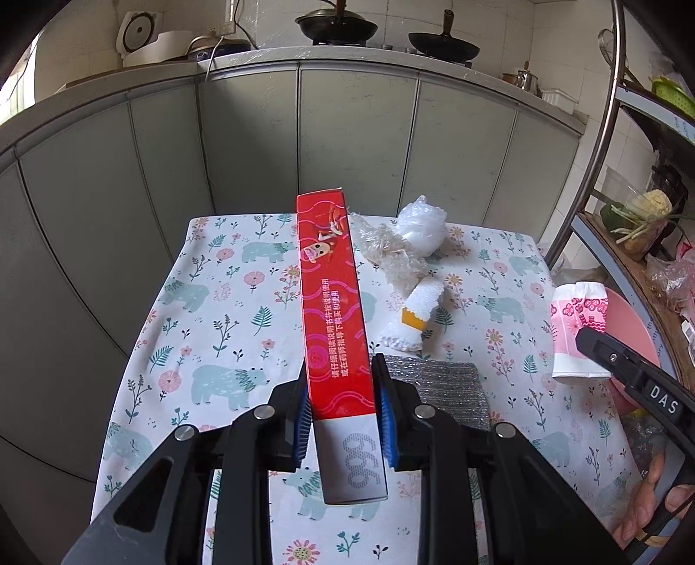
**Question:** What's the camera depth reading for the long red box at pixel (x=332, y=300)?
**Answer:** 104mm

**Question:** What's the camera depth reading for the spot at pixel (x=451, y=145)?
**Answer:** 811mm

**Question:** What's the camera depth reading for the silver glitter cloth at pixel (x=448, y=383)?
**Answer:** 200mm

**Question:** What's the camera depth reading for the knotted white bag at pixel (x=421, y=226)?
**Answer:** 280mm

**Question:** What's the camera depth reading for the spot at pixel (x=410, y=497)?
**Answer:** 140mm

